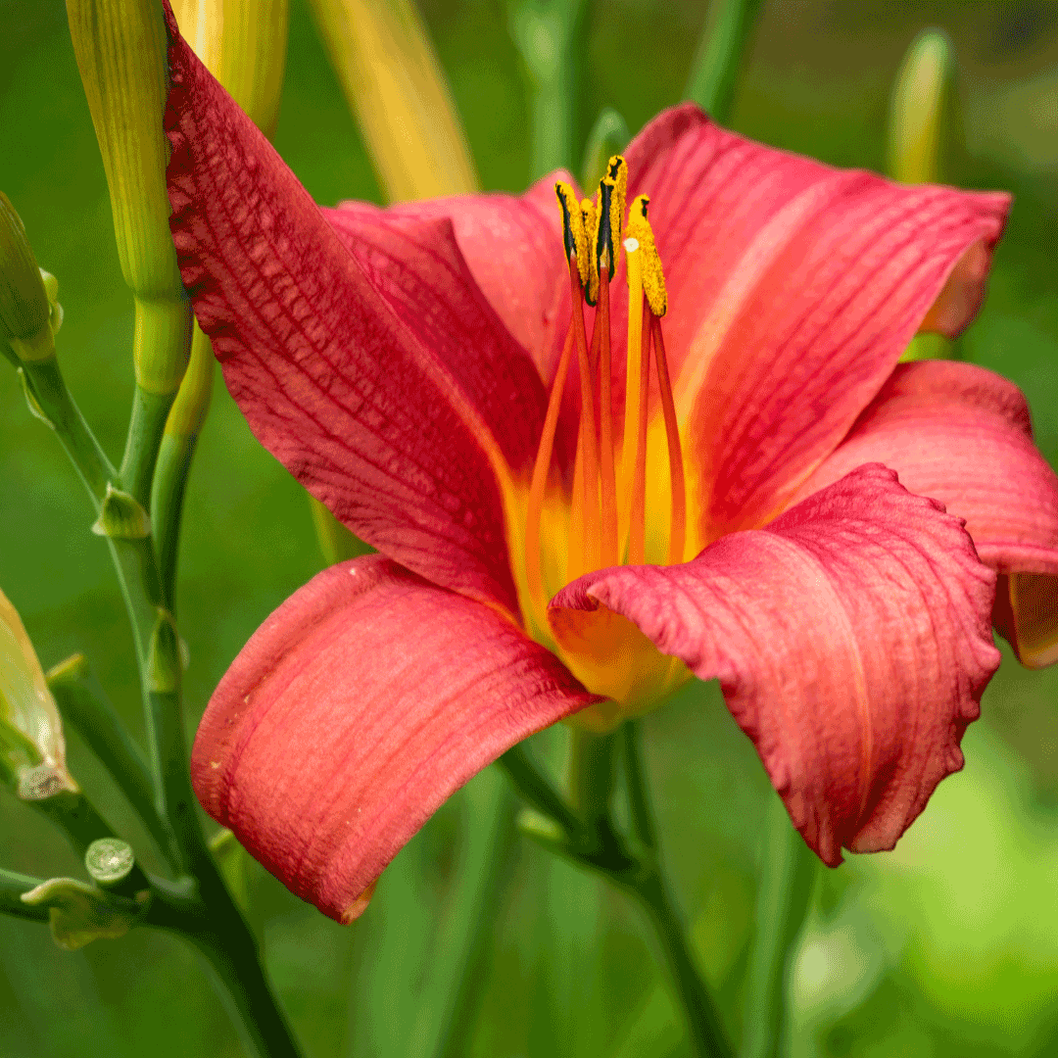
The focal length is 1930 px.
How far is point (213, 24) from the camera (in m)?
0.202
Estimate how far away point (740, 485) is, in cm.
23.1
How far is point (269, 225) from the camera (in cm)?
19.4
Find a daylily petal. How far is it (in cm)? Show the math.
Position in the image: (330, 353)
Edge pixels: (169, 26), (512, 610)
Size in the image = sqrt((512 - 169)**2 + (610 - 26)**2) = 677 px
Actual size ~ 7.0 cm
Distance from the camera = focal length * actual size / size in the image = 1930 * 7.0 / 677 = 20.0 cm
